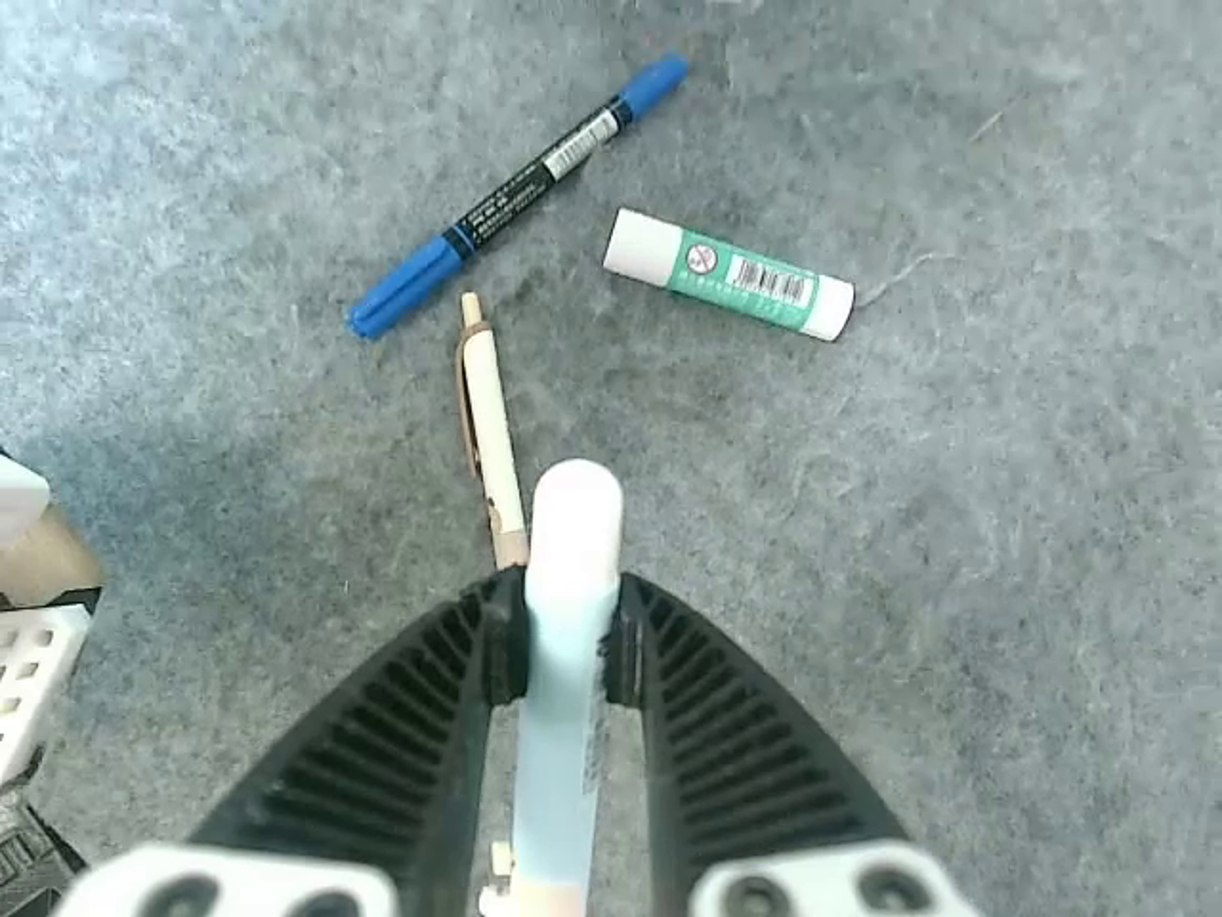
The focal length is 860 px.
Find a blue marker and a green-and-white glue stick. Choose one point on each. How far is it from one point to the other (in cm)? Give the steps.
Blue marker: at (440, 258), depth ~ 27.3 cm
Green-and-white glue stick: at (655, 253), depth ~ 27.4 cm
Difference across the image ~ 6.9 cm
Depth difference = 27.4 - 27.3 = 0.1 cm
Straight-line distance = sqrt(difference across the image**2 + depth difference**2) = sqrt(6.9**2 + 0.1**2) = 6.9 cm
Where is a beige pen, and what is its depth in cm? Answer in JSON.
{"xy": [482, 400], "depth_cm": 27.4}
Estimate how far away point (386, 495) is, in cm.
27.9
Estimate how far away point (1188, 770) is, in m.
0.301
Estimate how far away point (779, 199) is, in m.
0.296
